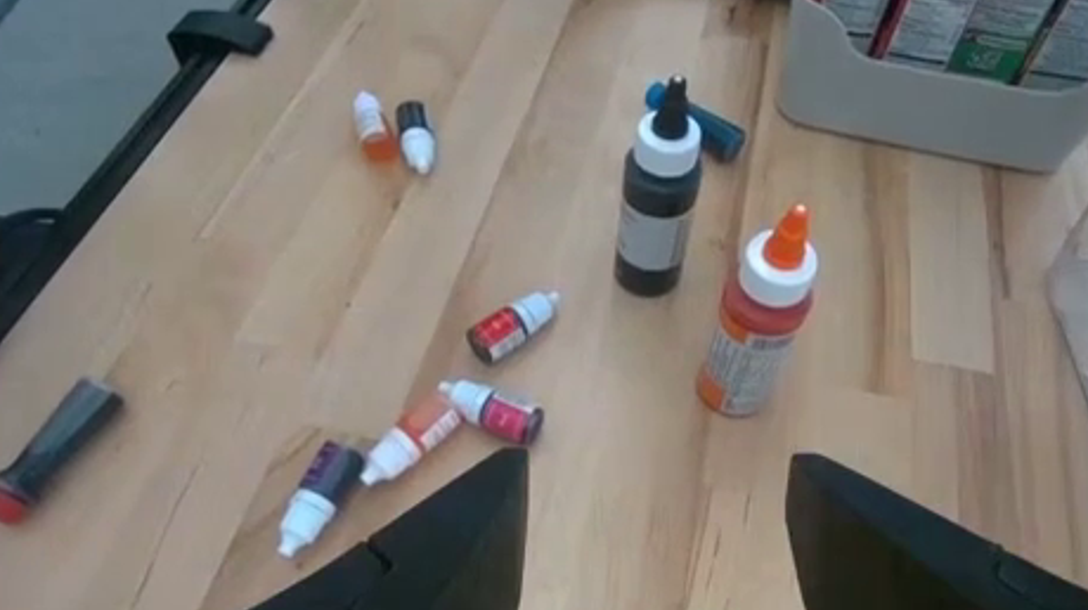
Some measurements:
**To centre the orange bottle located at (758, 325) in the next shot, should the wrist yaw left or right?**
right

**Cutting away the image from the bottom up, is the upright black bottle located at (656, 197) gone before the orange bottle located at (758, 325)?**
no

